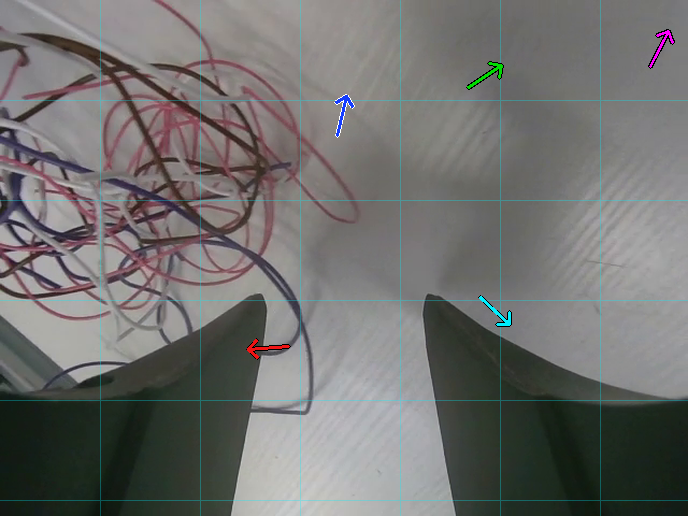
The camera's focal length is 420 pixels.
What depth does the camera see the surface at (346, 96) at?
The distance from the camera to the surface at (346, 96) is 14.9cm.
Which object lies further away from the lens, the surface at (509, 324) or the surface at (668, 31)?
Comparing the surface at (668, 31) and the surface at (509, 324), the more distant object is the surface at (509, 324).
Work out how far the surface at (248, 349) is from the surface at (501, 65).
The estimated distance from the surface at (501, 65) to the surface at (248, 349) is 11.8cm.
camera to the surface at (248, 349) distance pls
In this image, the depth of the surface at (248, 349) is roughly 12.6cm.
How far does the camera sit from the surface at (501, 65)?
The surface at (501, 65) has a depth from the camera of 13.0cm.
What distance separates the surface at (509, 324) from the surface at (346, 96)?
The actual distance between the surface at (509, 324) and the surface at (346, 96) is close to 10.2cm.
